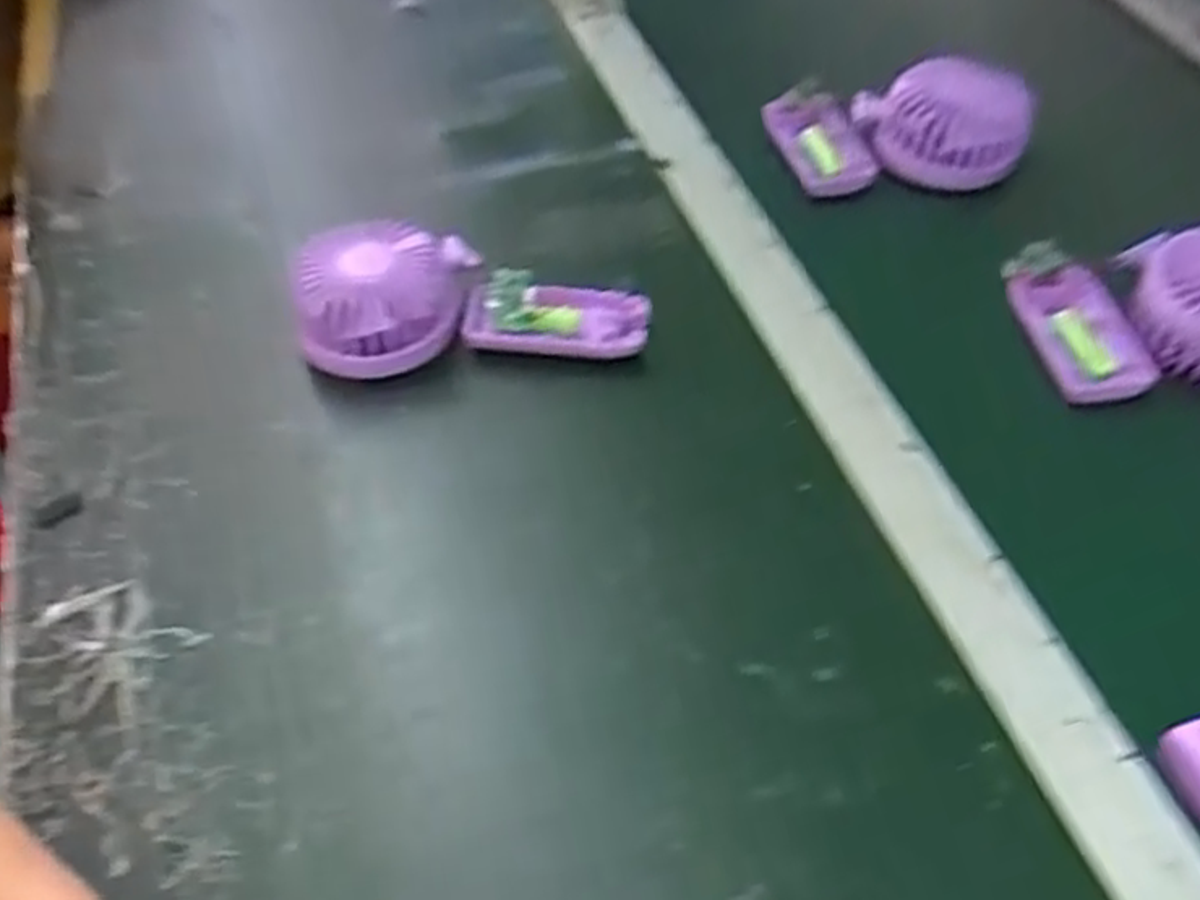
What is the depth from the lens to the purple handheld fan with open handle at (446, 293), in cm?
54.0
